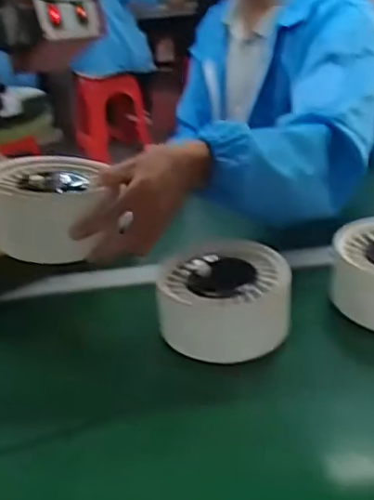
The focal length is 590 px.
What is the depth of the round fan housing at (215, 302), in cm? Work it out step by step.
Endpoints: (156, 302), (291, 302)
Physical size: about 14.7 cm
Size in pixels = 291 - 156 = 135 px
Distance = focal length * physical size / size in pixels = 590 * 14.7 / 135 = 64.2 cm
